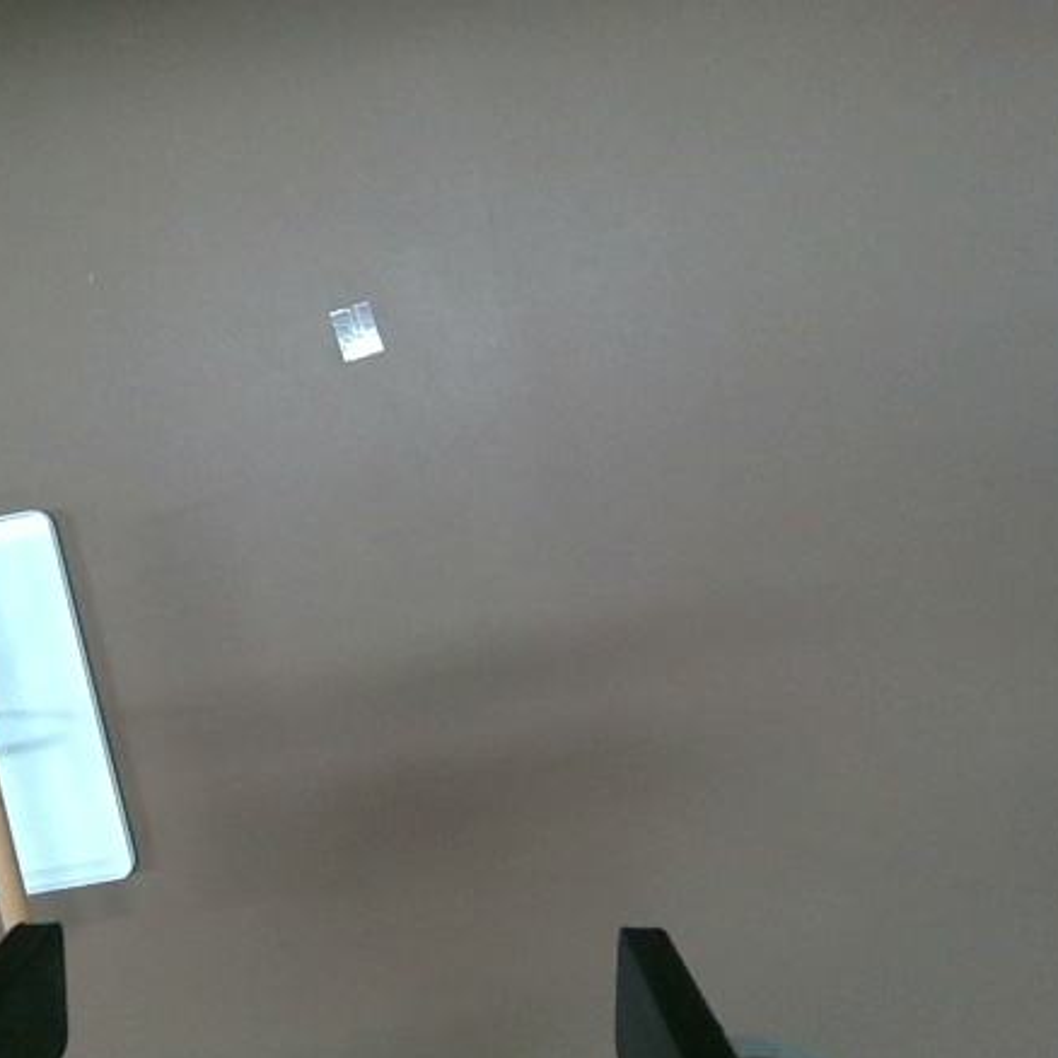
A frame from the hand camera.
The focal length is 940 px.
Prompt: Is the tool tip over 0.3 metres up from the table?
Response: yes

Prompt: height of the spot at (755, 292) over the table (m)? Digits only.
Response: 0.000

